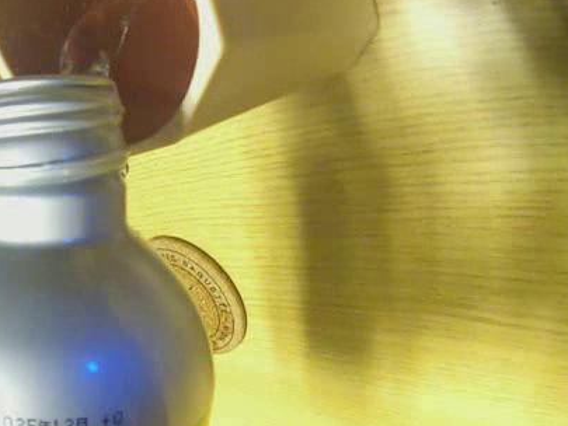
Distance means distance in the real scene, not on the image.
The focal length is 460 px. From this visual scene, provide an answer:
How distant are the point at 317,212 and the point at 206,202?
0.075m

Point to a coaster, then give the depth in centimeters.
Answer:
[206,292], 30.9 centimeters

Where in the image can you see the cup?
(171, 9)

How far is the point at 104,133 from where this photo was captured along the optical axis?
0.256 ft

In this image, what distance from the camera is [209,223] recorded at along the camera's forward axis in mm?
287

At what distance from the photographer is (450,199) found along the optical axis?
0.202m

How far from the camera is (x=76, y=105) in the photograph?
7.3 cm

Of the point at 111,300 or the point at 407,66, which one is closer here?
the point at 111,300

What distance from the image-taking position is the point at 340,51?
0.168 metres

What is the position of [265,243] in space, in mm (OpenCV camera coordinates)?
(-11, 20, 270)

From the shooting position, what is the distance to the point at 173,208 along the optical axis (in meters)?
0.297

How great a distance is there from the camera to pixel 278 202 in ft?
0.830

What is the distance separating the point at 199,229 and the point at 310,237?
7.9 cm

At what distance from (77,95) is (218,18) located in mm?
43

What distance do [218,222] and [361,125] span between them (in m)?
0.120

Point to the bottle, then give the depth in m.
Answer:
(63, 379), 0.062 m

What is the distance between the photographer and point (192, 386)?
8.2 cm

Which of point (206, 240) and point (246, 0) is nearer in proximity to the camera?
point (246, 0)

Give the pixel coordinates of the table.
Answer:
(498, 280)

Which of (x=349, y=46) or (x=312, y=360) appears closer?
(x=349, y=46)

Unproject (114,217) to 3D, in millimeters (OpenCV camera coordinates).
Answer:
(-31, 1, 82)
